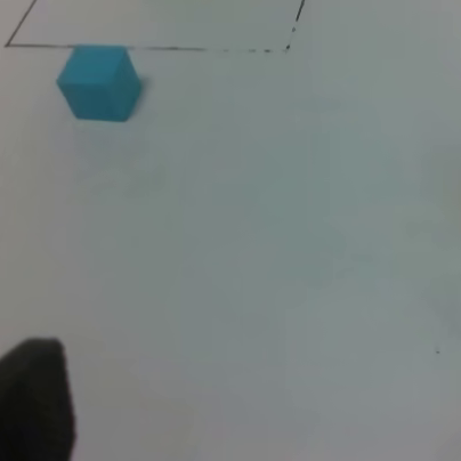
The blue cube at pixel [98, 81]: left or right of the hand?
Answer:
Left.
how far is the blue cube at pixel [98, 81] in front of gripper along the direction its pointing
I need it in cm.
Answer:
Approximately 37.8 cm.
